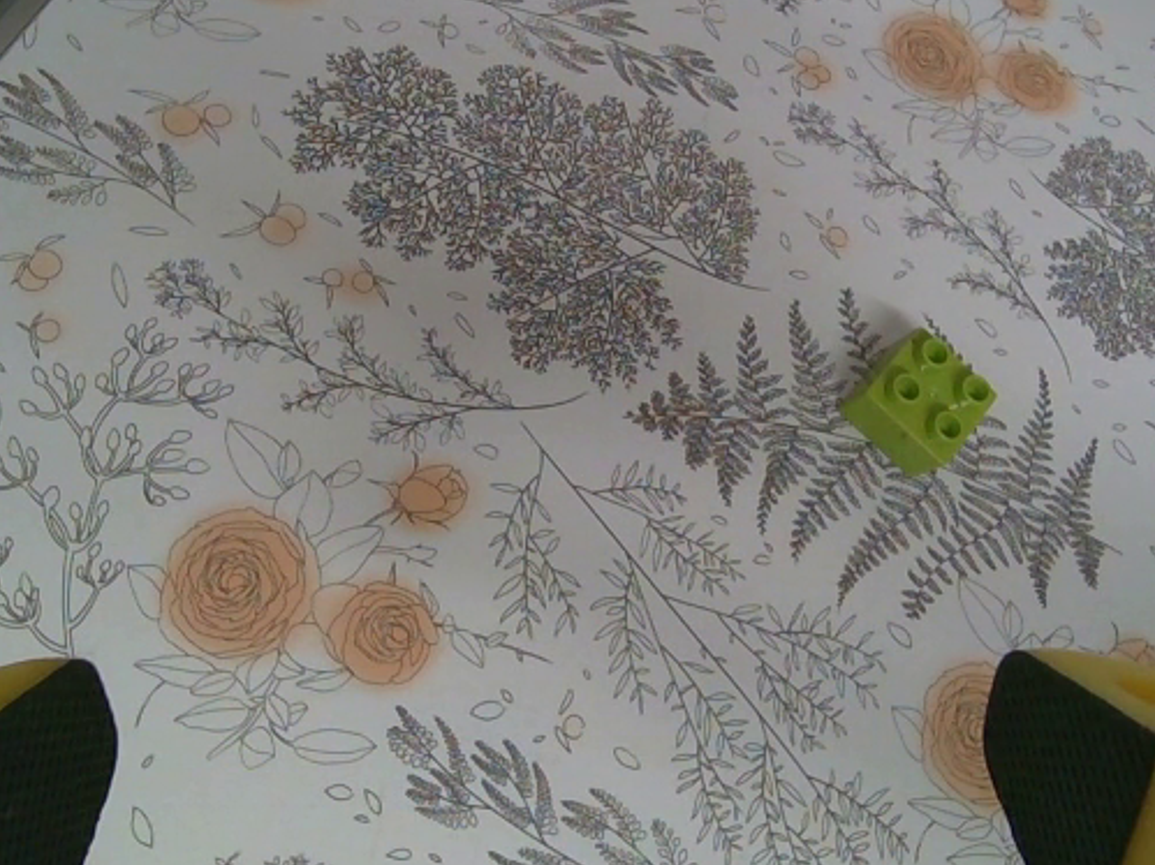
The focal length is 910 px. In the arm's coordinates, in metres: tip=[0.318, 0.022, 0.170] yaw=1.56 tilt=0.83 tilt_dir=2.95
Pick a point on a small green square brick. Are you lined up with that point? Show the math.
Small green square brick: at (924, 401)
Going straight down, the gripper lands at: (431, 701)
Error right in the image: about 0.143 m
Error up in the image: about 0.083 m
Image right, in the arm's axes = (cos(yaw), sin(yaw)) = (cos(1.56), sin(1.56)) = (0.011, 1.000)
Image up, in the arm's axes = (-sin(yaw), cos(yaw)) = (-1.000, 0.011)
Move = error right * image right + error up * image up = 0.143 * (0.011, 1.000) + 0.083 * (-1.000, 0.011) = (-0.081, 0.144) m
Goal = tip + move = (0.318, 0.022) + (-0.081, 0.144) = (0.237, 0.166) m
Length of the move = sqrt((-0.081)^2 + 0.144^2) = 0.165 m
Lined up (within 0.02 m)? 0.165 >= 0.02, so no
